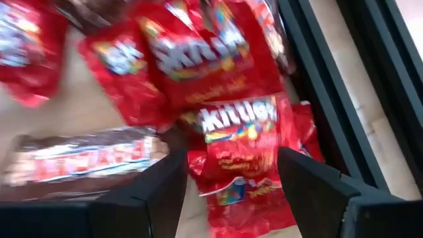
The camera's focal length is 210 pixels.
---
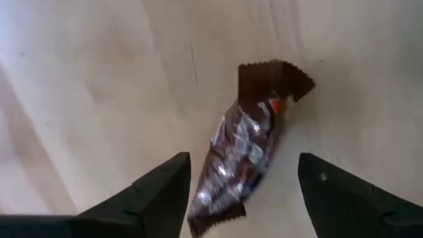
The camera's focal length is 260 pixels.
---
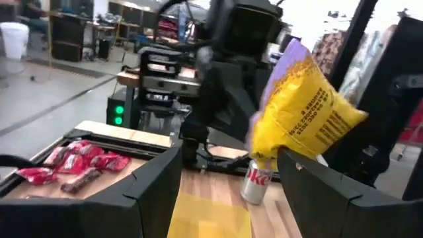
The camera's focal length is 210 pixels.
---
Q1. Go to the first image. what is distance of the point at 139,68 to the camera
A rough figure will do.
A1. Somewhere near 12 centimeters.

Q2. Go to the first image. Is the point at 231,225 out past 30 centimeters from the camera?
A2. No

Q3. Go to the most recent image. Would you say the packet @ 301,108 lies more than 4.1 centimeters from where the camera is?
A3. Yes

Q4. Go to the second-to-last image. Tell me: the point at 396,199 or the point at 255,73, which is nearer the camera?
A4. The point at 396,199, it seems.

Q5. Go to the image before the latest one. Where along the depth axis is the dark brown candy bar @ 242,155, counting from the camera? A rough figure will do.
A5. It's about 12 centimeters away.

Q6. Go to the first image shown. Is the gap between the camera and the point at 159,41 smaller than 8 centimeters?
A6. No

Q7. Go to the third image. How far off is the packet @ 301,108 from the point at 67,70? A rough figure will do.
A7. Roughly 532 centimeters.

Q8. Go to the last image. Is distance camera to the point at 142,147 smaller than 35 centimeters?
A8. No

